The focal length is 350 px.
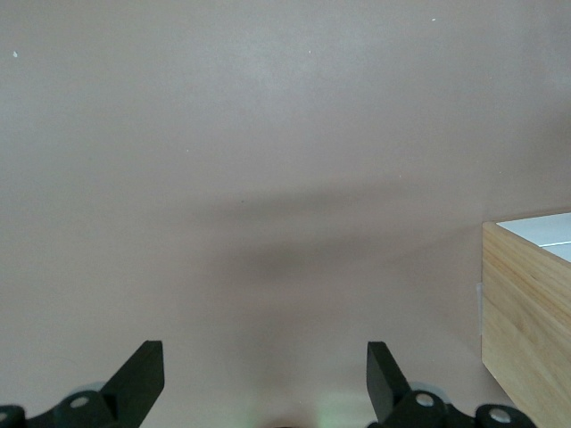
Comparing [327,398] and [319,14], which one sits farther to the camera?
[327,398]

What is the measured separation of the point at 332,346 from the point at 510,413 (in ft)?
1.703

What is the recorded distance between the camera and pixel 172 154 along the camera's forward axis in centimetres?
50.5

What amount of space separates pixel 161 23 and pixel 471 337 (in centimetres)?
67.2

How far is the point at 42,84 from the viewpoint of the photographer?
0.482 meters

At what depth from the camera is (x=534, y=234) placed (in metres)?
0.481

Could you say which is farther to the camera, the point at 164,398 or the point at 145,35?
the point at 164,398

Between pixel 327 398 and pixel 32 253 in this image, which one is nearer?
pixel 32 253

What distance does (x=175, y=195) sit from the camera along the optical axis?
0.522m

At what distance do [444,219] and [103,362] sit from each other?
0.623 m

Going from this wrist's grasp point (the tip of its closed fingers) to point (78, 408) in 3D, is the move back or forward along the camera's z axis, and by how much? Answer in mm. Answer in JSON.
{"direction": "back", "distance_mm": 64}

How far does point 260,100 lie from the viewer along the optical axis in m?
0.482

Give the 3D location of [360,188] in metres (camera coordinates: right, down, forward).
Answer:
(0.107, -0.043, 0.512)

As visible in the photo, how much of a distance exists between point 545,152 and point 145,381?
1.893 ft

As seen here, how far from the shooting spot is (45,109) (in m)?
0.492

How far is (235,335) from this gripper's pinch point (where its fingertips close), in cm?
44.9

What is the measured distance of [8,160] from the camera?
1.683 ft

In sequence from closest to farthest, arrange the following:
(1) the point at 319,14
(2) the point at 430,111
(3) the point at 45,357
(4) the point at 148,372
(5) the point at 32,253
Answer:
1. (4) the point at 148,372
2. (1) the point at 319,14
3. (2) the point at 430,111
4. (5) the point at 32,253
5. (3) the point at 45,357

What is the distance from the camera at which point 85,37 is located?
18.29 inches

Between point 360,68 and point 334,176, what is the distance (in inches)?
5.94

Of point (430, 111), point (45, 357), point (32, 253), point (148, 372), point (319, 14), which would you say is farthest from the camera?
point (45, 357)

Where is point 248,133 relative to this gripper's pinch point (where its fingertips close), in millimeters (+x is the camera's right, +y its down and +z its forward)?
(-46, -183, 330)

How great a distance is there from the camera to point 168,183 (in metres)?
0.517

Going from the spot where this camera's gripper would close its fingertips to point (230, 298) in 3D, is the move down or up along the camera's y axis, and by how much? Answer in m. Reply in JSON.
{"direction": "down", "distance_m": 0.069}

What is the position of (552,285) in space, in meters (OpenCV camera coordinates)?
(0.300, 0.077, 0.389)

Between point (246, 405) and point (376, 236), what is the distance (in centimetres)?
38.8

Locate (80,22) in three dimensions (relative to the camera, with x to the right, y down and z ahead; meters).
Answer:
(-0.278, -0.262, 0.460)
